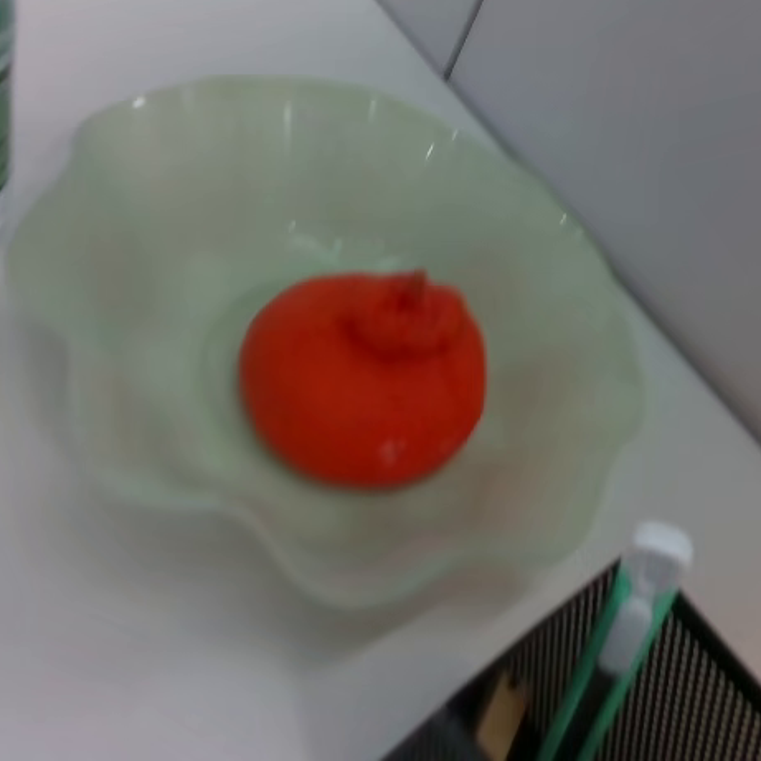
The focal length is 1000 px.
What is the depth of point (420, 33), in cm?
52.8
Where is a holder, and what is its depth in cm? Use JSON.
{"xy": [699, 695], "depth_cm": 27.1}
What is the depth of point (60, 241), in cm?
32.4
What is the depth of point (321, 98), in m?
0.400
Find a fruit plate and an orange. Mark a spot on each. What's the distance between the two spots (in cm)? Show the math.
Fruit plate: pixel (139, 152), depth ≈ 36.0 cm
Orange: pixel (363, 377), depth ≈ 33.6 cm
Difference in the image plane ≈ 11.5 cm
Depth difference = 36.0 - 33.6 = 2.4 cm
Distance = √(difference in the image plane² + depth difference²) = √(11.5² + 2.4²) = 11.7 cm
